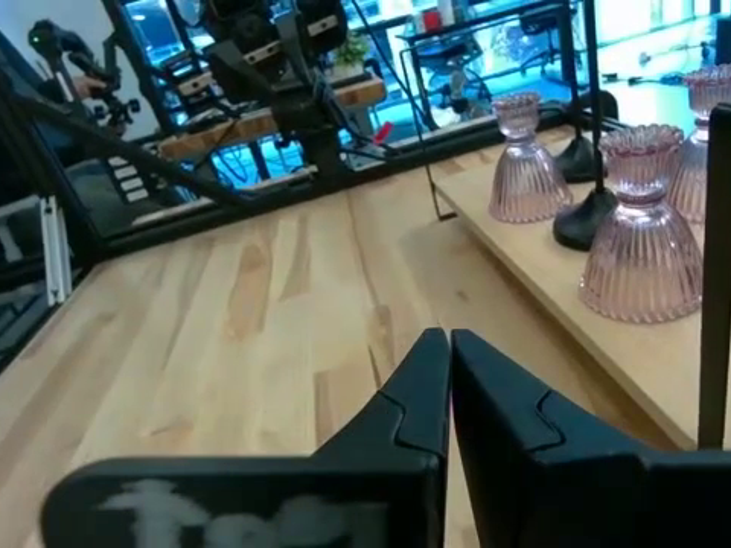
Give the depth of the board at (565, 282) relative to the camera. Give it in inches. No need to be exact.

12 inches

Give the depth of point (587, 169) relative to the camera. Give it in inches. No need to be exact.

16 inches

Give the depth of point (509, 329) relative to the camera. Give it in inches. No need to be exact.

14 inches

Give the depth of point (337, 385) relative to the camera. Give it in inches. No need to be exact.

14 inches

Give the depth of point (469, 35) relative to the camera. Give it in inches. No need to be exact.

130 inches

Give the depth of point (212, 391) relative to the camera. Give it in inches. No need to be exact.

15 inches

